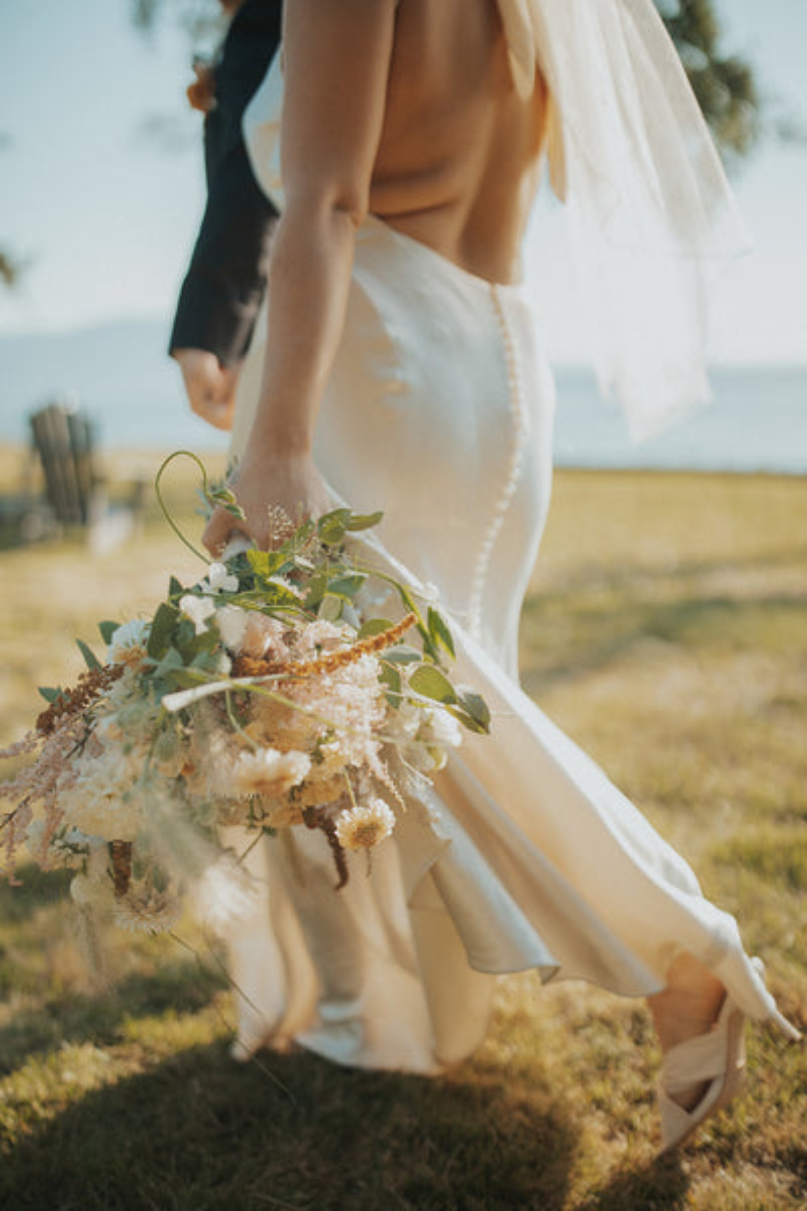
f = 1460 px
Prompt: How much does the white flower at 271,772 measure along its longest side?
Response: Approx. 0.06 m

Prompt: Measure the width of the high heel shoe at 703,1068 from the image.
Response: Approx. 0.09 m

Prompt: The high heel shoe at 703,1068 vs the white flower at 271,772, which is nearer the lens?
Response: The white flower

